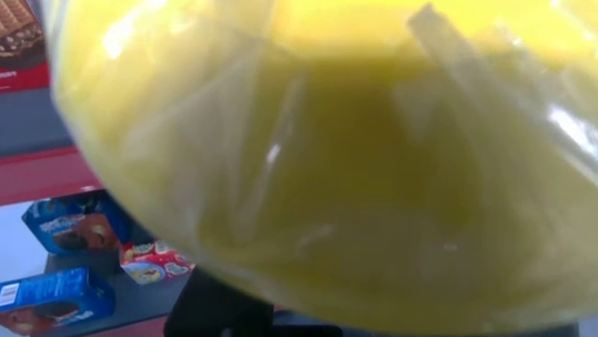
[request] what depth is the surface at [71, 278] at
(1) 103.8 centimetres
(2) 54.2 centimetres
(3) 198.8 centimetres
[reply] (2)
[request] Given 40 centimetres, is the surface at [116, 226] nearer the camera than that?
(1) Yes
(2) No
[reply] (2)
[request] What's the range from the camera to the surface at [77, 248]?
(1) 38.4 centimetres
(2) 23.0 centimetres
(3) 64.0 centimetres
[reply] (3)
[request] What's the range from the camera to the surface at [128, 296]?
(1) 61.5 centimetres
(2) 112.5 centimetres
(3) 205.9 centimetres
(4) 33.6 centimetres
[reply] (1)
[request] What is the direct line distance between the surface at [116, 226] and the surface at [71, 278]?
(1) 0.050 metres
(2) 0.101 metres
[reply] (2)
